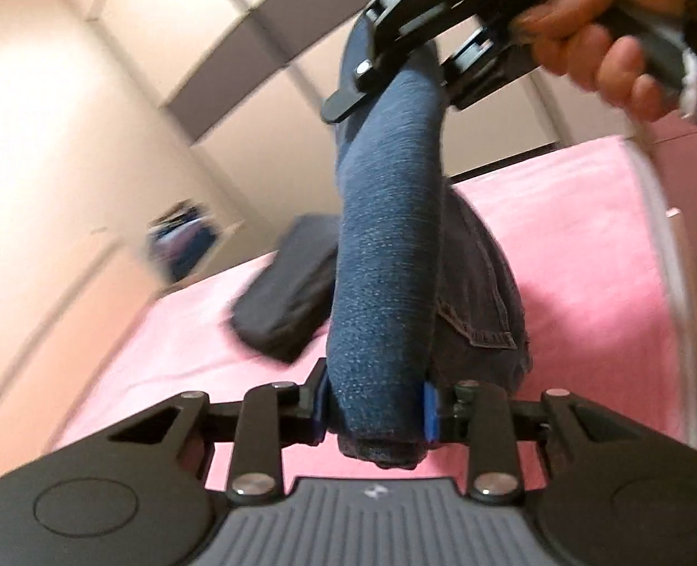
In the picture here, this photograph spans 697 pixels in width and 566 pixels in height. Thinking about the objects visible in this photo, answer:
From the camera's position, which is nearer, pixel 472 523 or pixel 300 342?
pixel 472 523

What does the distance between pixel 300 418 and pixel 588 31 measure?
0.209 meters

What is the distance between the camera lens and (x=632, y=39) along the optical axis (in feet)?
0.448

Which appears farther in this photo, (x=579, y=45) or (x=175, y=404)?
(x=579, y=45)

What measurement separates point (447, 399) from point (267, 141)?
6.147ft

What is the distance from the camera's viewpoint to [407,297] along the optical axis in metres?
0.126

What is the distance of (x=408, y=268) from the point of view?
128 mm

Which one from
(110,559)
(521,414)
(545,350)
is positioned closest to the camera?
(110,559)

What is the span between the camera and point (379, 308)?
0.126m

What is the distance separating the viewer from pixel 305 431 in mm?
109

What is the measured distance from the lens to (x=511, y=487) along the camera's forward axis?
0.198 feet

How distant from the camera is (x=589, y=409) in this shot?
83 millimetres

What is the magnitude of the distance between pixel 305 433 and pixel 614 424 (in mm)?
80

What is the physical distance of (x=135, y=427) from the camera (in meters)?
0.084

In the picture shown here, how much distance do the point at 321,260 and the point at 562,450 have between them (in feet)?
2.297

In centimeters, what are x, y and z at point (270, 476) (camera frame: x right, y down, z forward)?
(-1.5, 3.5, 6.8)

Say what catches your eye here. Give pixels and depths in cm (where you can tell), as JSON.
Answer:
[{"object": "pink bed", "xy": [578, 223]}, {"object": "dark folded garment", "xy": [289, 295], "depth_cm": 75.2}]

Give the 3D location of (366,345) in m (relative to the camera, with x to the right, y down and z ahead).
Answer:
(0.005, 0.019, 0.123)
